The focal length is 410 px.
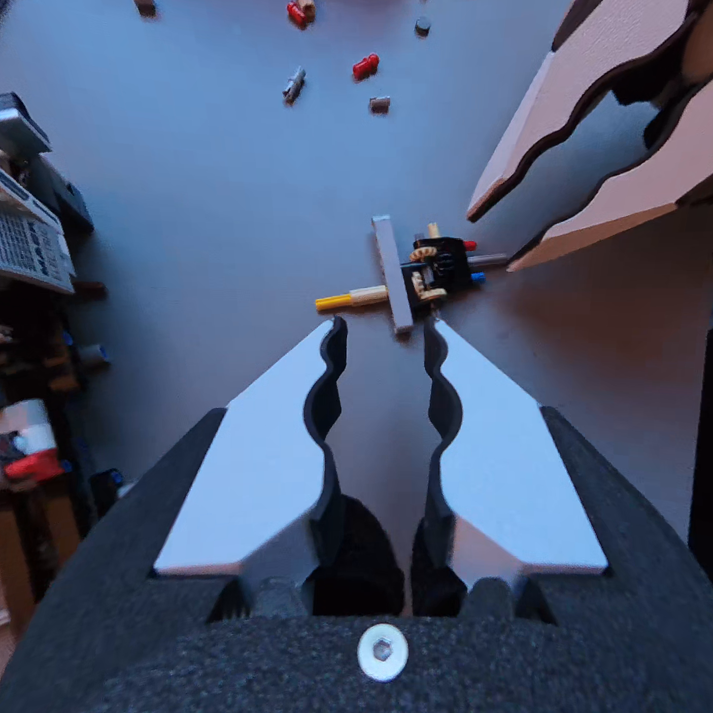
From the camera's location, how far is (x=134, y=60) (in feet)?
0.667

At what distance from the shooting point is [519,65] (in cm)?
22.5

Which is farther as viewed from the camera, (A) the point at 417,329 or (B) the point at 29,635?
(A) the point at 417,329

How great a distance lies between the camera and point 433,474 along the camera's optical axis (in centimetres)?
7.8

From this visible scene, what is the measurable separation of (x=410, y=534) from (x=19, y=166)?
195 millimetres

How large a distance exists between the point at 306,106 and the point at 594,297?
0.173 meters

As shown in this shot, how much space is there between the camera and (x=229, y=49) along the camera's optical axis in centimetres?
21.0

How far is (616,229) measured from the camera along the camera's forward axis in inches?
6.00

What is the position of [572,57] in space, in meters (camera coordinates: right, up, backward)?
(0.078, 0.106, -0.142)

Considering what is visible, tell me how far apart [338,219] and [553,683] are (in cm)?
18.6

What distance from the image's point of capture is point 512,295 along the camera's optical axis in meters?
0.196

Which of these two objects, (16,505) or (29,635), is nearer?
(29,635)

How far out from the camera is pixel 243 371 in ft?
0.584

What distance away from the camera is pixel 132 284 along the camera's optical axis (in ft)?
0.596

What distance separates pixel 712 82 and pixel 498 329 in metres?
0.111

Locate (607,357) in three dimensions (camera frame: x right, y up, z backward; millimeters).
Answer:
(127, -1, -194)

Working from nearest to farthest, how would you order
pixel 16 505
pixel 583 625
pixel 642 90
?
1. pixel 583 625
2. pixel 16 505
3. pixel 642 90

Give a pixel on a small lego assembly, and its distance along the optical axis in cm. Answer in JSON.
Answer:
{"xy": [421, 268], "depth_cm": 18.6}
